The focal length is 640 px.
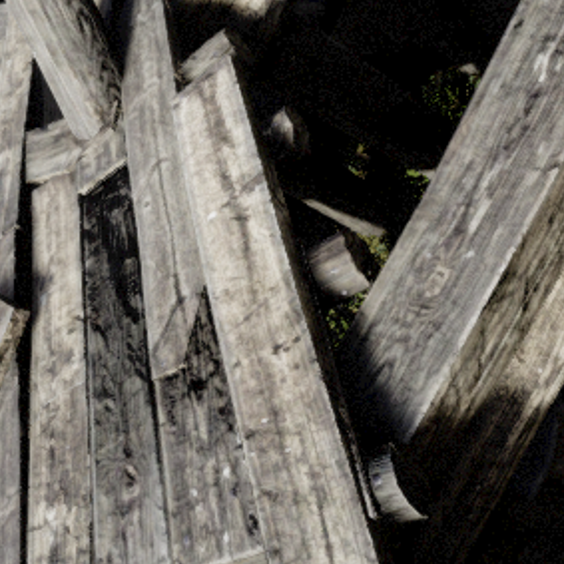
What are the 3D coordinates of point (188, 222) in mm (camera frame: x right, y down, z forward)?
(-422, -271, 2769)

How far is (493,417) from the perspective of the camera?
2400mm

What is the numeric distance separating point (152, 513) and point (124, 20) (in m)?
2.78

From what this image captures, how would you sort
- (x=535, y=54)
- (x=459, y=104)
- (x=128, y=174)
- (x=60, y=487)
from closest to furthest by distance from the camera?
(x=535, y=54) < (x=60, y=487) < (x=128, y=174) < (x=459, y=104)

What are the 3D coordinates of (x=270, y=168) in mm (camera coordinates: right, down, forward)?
(-57, -466, 2549)

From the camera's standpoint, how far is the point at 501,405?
240cm

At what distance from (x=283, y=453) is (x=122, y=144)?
6.38 feet

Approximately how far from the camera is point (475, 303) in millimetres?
2103

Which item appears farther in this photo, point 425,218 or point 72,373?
point 72,373

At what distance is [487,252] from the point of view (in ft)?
6.99

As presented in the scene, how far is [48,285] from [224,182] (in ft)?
4.10

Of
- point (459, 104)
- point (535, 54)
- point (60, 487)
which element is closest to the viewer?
point (535, 54)

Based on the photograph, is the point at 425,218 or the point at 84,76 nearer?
the point at 425,218

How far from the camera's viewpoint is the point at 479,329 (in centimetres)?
212

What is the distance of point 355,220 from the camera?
7.92 meters

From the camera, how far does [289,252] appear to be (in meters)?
2.33

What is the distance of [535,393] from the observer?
243cm

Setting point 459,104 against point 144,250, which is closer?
point 144,250

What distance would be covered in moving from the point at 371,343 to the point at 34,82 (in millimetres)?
3252

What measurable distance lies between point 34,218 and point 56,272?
498mm

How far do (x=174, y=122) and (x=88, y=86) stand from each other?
79cm

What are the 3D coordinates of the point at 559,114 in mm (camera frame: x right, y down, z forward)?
(900, -558, 2138)

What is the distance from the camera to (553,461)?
2804 millimetres
